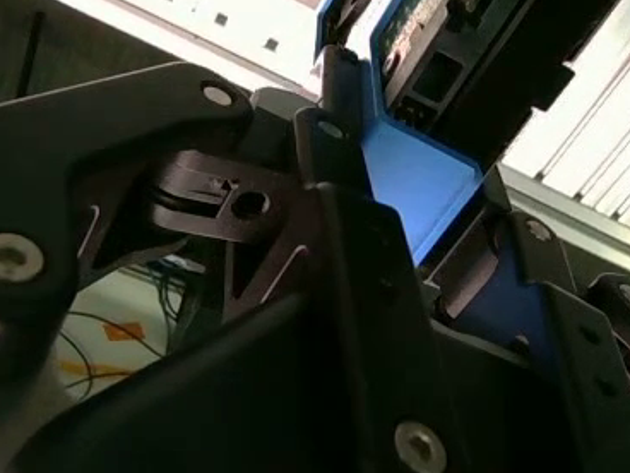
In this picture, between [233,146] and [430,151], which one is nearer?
[233,146]

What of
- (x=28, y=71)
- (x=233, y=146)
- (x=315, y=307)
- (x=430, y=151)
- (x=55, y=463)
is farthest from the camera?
(x=28, y=71)

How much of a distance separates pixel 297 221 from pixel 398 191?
42 mm

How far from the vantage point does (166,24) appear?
1.590ft

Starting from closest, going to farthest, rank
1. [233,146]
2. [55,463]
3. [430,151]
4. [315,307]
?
[55,463] → [315,307] → [233,146] → [430,151]

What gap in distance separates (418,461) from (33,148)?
0.058m

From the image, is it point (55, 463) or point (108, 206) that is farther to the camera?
point (108, 206)

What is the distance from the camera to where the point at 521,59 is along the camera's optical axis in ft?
0.405

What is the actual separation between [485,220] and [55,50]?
141.0 cm

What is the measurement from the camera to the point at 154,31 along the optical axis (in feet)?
1.582

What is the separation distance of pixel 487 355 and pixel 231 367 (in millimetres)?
39

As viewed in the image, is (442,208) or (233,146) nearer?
(233,146)

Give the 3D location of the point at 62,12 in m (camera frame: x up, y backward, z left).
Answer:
(0.442, -1.325, 0.499)

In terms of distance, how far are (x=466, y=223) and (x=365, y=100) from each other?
3.4 cm

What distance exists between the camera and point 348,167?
0.112m

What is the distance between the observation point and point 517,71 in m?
0.125

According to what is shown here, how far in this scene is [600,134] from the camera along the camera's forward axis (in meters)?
0.514

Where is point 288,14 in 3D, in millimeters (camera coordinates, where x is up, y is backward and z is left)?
(158, -472, 19)

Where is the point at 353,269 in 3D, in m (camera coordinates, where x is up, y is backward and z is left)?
(-0.004, -0.086, -0.005)

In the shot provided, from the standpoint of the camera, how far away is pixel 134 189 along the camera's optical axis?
0.103 m

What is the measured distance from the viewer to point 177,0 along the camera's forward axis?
472mm

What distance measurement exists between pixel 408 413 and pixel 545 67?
80 mm

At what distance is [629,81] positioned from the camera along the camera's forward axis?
0.486 m
